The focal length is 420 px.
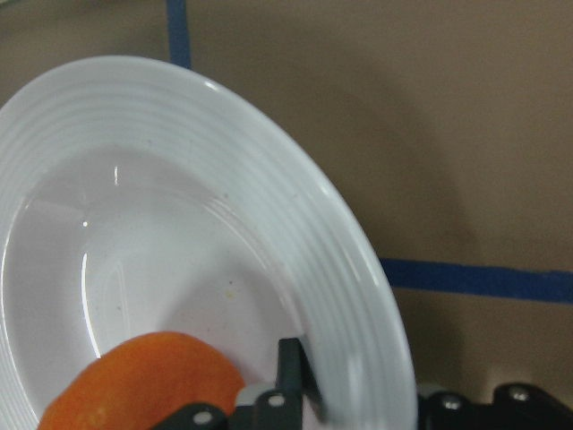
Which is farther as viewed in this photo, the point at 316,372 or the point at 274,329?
the point at 274,329

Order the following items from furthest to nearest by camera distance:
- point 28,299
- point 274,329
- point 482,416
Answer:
1. point 28,299
2. point 274,329
3. point 482,416

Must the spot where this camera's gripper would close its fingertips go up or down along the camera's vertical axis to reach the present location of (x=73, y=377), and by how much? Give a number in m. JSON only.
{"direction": "down", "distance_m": 0.023}

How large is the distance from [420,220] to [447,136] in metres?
0.03

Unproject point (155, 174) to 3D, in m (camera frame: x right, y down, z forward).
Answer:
(-0.049, -0.015, 0.152)

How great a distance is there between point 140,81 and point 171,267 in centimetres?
7.7

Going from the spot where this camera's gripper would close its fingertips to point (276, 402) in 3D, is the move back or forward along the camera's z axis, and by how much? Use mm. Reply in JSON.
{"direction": "back", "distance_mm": 48}

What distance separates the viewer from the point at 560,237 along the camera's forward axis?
4.69 inches

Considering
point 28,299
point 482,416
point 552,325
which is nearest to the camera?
point 482,416

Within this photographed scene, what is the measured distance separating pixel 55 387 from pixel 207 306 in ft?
0.33

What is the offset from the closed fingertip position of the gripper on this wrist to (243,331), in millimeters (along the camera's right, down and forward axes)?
(-29, -12, 5)

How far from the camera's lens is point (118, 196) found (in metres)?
0.17

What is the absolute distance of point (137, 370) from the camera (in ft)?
0.48

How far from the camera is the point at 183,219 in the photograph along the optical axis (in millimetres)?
165

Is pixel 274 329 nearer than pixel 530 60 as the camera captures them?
No

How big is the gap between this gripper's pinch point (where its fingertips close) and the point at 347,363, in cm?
4.3

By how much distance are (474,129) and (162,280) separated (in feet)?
0.44

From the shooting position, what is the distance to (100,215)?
0.586 feet

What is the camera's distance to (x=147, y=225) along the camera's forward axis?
0.17 metres

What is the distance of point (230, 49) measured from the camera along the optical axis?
15.4 cm

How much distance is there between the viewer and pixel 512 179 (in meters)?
0.12

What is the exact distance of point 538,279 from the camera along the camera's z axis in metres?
0.12

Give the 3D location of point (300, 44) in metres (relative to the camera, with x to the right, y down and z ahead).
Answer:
(0.004, -0.058, 0.142)

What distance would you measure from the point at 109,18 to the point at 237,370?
6.14 inches

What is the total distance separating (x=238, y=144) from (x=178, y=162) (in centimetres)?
2.7

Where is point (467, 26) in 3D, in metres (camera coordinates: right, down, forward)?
(0.052, -0.055, 0.120)

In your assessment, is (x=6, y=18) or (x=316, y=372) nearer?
(x=316, y=372)
